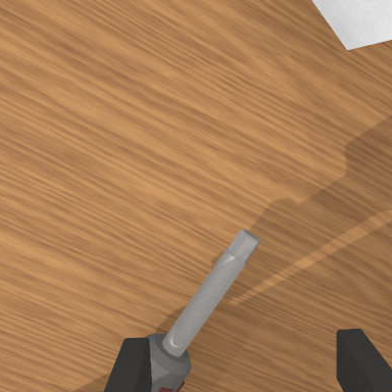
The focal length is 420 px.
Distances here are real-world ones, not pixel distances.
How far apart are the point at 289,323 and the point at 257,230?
4.7cm

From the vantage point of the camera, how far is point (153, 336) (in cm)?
17.0

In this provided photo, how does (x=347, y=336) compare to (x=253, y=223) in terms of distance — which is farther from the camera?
(x=253, y=223)

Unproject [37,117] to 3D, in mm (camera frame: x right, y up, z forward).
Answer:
(-58, 29, 155)

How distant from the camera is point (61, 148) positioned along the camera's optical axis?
159mm

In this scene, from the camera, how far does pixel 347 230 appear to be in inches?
6.96

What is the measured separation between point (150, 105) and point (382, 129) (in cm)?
9.4

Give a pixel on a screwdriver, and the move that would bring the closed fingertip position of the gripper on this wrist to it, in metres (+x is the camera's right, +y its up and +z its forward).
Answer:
(175,344), offset (-0.025, 0.000, 0.015)

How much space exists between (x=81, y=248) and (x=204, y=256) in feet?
0.16

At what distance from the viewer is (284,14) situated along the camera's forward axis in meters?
0.15

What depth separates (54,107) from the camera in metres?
0.15

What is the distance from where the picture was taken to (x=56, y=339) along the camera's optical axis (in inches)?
6.96

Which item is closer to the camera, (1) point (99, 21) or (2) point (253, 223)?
(1) point (99, 21)

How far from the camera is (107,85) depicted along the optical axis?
155 mm

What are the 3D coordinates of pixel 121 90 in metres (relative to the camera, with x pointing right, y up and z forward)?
(-0.027, 0.039, 0.156)

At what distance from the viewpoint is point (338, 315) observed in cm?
18.6

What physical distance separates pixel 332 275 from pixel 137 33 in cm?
12.7
